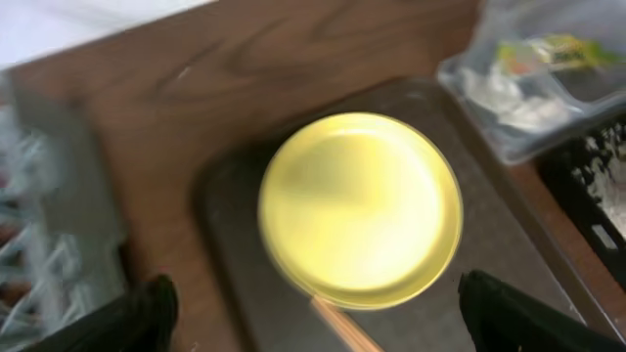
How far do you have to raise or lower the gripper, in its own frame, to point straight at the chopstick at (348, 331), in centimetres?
In the end effector's frame, the vertical correction needed to align with the chopstick at (348, 331) is 17.3 centimetres down.
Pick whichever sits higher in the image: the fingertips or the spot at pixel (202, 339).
In the image, the fingertips appear higher than the spot at pixel (202, 339).
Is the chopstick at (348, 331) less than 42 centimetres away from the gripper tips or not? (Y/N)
Y.
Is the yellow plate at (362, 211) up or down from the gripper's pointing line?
For pointing at the yellow plate at (362, 211), the required vertical shift in the gripper's frame is down.
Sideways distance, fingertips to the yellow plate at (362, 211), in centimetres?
4.7 centimetres right to line up with the yellow plate at (362, 211).
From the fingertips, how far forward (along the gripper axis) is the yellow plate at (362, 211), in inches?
Still 7.7 inches.
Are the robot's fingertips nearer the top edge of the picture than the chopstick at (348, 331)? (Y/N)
Y.
